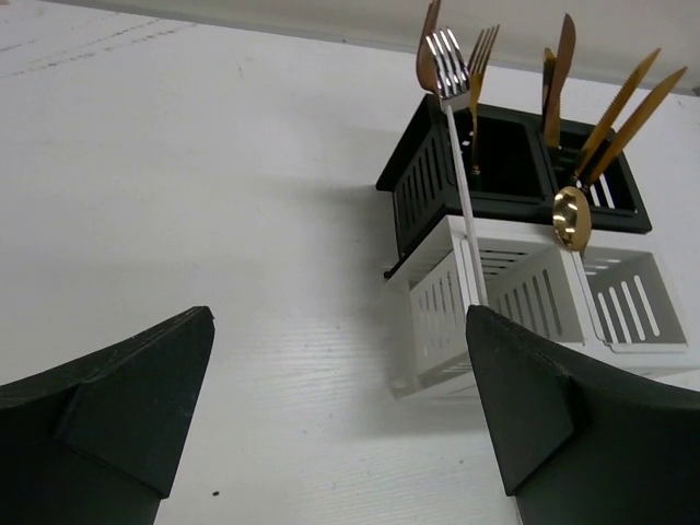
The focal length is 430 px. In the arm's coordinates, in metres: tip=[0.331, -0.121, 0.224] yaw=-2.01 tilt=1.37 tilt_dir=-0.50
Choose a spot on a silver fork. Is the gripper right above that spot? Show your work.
Silver fork: at (451, 68)
Spot straight below the gripper: (272, 410)
Error right in the image ≈ 0.094 m
Error up in the image ≈ 0.214 m
Image right, in the arm's axes = (cos(yaw), sin(yaw)) = (cos(-2.01), sin(-2.01)) = (-0.425, -0.905)
Image up, in the arm's axes = (-sin(yaw), cos(yaw)) = (0.905, -0.425)
Move = error right × image right + error up × image up = 0.094 × (-0.425, -0.905) + 0.214 × (0.905, -0.425) = (0.154, -0.176) m
Goal = tip + move = (0.331, -0.121) + (0.154, -0.176) = (0.485, -0.297) m
Distance to move = √(0.154² + (-0.176)²) = 0.234 m
Lined up (within 0.02 m)? 0.234 ≥ 0.02, so no
